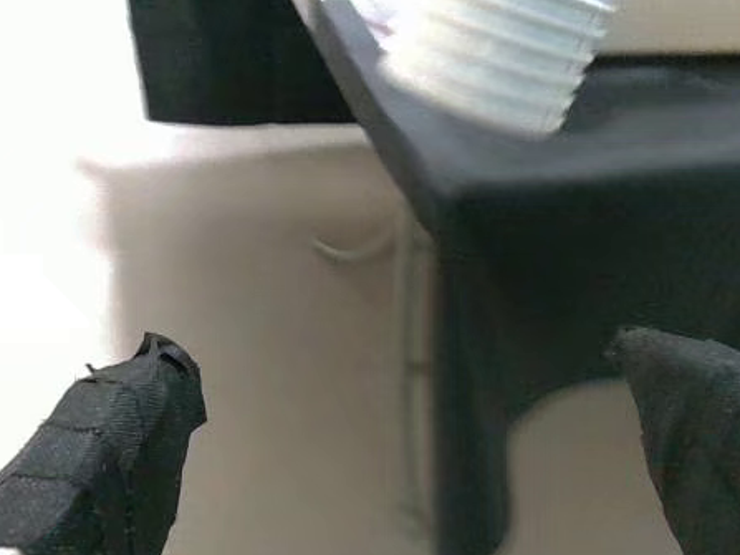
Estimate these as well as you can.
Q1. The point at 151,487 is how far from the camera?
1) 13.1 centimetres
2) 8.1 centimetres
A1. 2

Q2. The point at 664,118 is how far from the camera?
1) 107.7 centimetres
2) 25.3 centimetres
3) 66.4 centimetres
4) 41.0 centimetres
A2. 2

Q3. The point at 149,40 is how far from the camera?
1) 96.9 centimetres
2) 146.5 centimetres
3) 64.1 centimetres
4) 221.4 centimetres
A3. 1

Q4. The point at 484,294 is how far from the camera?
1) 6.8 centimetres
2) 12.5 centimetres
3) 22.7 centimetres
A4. 3

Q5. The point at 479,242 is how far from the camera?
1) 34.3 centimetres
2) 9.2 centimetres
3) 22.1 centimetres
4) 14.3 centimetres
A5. 3

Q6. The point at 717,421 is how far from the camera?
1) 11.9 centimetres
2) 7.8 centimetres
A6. 2

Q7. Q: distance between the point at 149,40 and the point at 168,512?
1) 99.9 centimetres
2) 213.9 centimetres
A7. 1

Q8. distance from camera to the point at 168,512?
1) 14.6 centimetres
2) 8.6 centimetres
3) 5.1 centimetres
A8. 2

